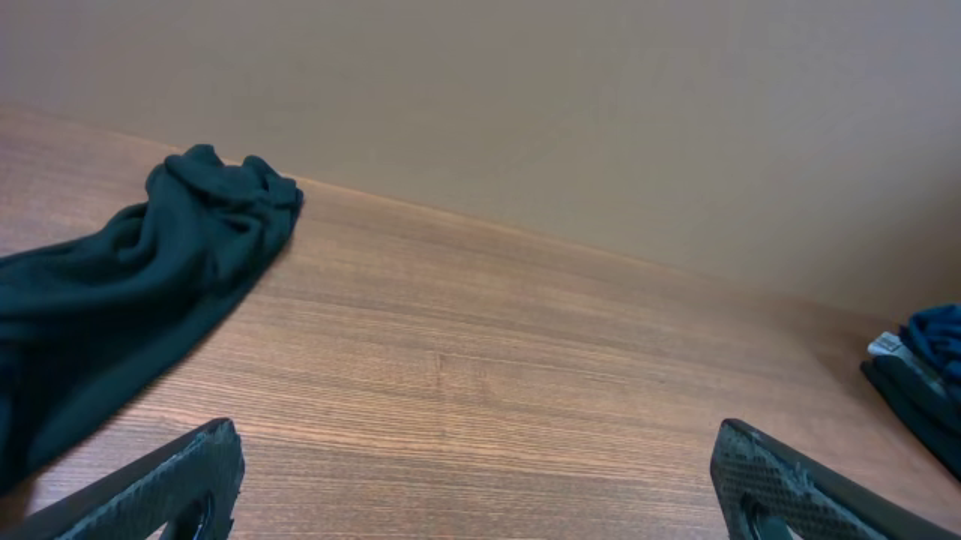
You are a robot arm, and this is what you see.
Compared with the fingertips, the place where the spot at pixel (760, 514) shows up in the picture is lower.
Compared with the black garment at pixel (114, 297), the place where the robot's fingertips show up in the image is lower.
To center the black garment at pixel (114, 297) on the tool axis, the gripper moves 208 millimeters left and 62 millimeters down.
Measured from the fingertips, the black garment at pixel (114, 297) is 275 millimeters away.
